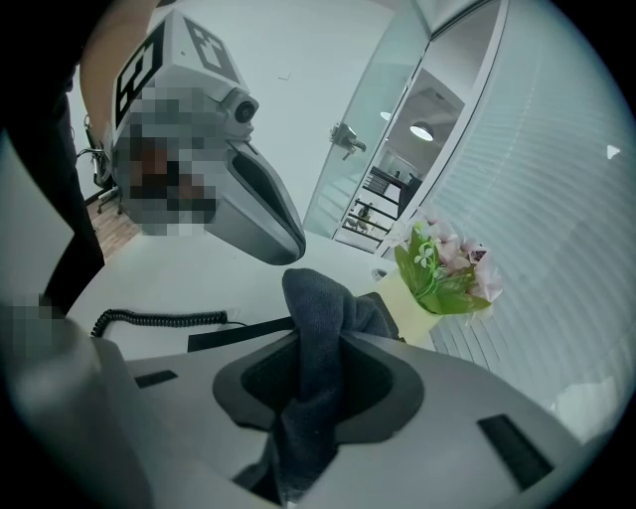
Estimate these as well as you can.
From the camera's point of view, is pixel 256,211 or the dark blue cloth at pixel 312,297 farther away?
The dark blue cloth at pixel 312,297.
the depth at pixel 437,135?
I'd estimate 210.9 centimetres.
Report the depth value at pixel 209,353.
5.7 centimetres from the camera.
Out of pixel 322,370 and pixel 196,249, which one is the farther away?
The farther one is pixel 196,249.
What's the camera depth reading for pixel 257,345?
The depth is 7.3 centimetres.
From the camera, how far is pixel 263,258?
The camera is 10.0 centimetres from pixel 263,258.
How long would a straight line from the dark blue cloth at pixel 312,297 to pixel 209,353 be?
About 7.3 centimetres.
